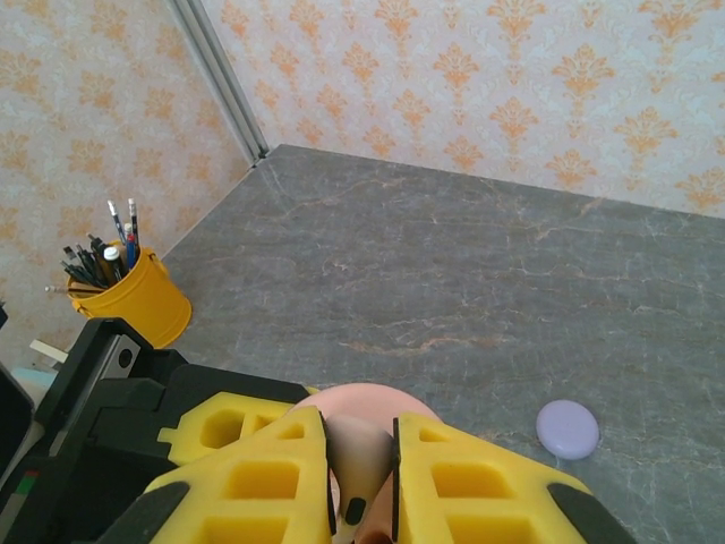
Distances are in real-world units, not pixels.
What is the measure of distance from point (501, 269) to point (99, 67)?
61.2 centimetres

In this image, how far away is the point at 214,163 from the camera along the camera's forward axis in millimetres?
816

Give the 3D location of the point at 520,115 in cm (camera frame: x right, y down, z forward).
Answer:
(18.6, -18.6, 53.4)

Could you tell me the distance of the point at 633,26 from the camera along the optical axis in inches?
16.12

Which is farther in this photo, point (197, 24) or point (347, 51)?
point (197, 24)

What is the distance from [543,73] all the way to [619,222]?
19.5 cm

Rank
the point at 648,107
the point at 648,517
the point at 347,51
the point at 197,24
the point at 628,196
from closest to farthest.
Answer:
the point at 648,517 → the point at 648,107 → the point at 628,196 → the point at 347,51 → the point at 197,24

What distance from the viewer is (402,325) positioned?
1.641 feet

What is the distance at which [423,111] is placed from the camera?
0.609 meters

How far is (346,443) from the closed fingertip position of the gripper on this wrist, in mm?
6

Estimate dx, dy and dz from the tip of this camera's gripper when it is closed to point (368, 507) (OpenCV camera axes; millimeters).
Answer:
(0, 18, 5)

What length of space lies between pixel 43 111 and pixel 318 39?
0.377 m

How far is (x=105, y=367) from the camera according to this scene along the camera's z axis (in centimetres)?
13.7

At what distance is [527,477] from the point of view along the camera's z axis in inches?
2.57

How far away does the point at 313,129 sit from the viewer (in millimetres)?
761

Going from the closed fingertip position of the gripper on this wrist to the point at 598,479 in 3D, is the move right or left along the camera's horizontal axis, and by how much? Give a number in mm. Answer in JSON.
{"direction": "right", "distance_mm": 188}

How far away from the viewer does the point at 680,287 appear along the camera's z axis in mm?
449

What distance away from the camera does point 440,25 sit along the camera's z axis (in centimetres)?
50.8

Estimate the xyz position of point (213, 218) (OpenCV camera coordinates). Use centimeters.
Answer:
(-25.3, -8.2, 72.8)

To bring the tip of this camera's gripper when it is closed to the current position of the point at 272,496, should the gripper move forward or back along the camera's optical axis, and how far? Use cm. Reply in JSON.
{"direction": "back", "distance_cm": 2.0}

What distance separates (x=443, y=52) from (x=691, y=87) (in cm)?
26.0

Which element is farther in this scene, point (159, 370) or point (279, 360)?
point (279, 360)

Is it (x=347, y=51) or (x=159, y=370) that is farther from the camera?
(x=347, y=51)

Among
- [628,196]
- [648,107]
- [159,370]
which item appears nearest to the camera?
[159,370]

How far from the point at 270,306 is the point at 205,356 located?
98 millimetres

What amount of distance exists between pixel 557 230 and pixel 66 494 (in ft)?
1.759

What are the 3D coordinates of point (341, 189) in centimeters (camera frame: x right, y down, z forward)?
(-4.0, -12.3, 69.5)
